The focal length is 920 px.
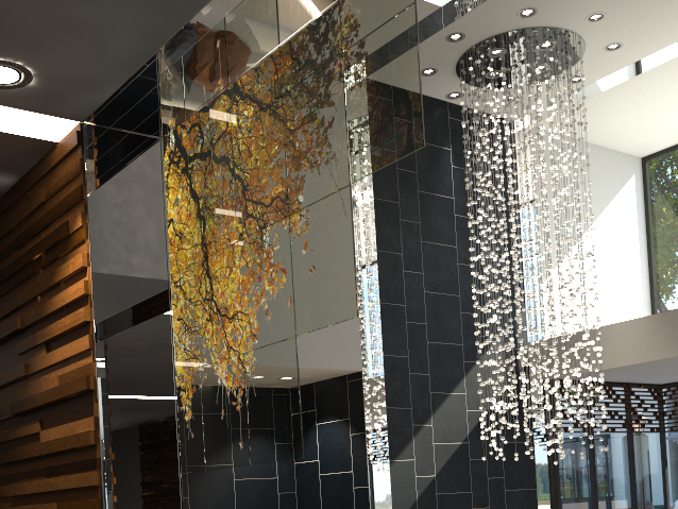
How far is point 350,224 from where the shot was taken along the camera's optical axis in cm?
408

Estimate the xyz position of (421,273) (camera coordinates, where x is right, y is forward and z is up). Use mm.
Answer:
(903, 10412, -226)

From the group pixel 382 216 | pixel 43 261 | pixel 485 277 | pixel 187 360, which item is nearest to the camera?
pixel 43 261

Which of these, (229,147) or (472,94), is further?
(472,94)

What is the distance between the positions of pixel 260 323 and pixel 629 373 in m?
7.83

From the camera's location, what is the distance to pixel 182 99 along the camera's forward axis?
3230mm

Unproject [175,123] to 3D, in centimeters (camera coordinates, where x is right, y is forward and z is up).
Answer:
(-57, 341, 44)

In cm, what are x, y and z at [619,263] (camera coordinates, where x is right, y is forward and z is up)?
(371, 1277, -15)

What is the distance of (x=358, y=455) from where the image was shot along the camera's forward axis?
942 cm

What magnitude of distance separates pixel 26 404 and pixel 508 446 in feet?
26.3

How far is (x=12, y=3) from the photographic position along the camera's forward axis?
261cm

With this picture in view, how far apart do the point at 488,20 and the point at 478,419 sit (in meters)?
4.07

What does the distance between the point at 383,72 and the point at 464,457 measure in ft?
22.8

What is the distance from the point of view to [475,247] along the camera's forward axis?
11.1 m

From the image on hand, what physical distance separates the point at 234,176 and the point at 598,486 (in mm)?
8375

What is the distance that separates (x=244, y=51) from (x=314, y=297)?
1490 mm

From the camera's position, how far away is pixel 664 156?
1332 cm

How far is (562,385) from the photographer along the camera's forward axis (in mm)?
11385

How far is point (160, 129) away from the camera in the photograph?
3.44 m

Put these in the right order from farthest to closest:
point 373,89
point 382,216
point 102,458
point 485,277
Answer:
point 382,216, point 485,277, point 373,89, point 102,458

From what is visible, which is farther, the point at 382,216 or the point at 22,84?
the point at 382,216

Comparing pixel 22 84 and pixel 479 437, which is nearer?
pixel 22 84

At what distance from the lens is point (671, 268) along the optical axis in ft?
42.4
